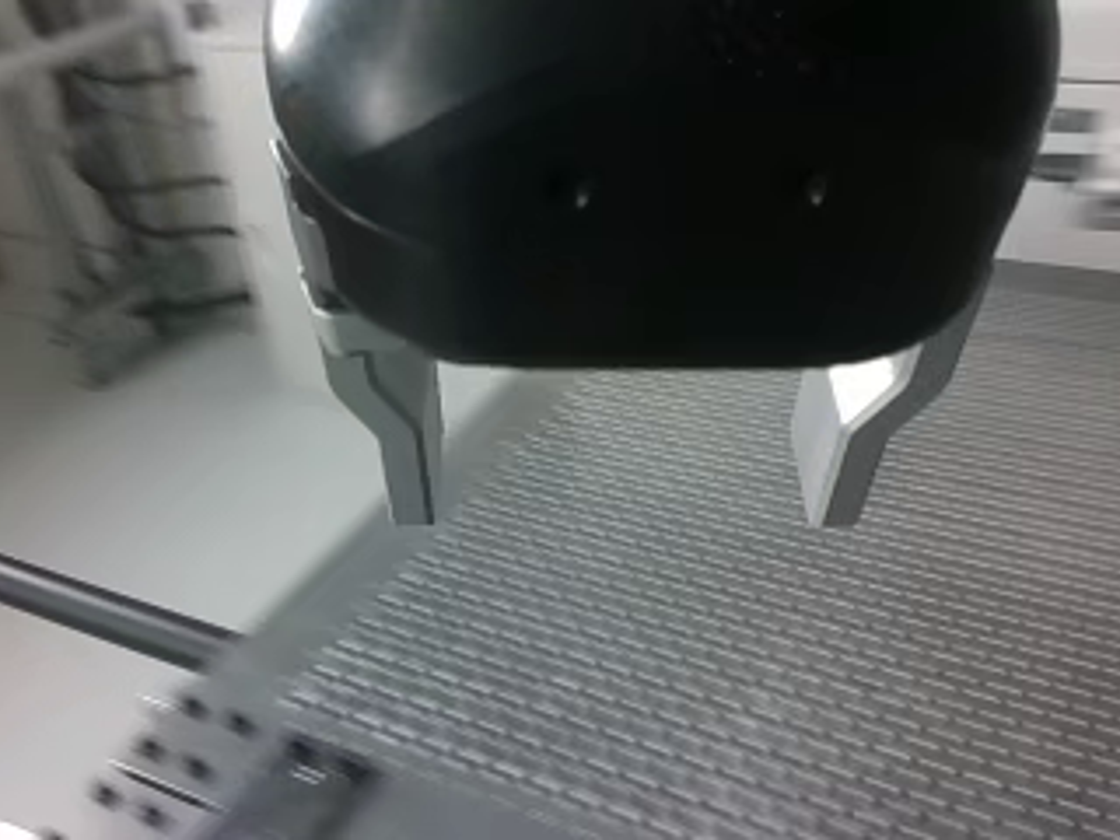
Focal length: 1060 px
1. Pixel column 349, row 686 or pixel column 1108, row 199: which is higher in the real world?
pixel column 1108, row 199
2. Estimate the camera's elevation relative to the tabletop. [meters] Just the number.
0.398
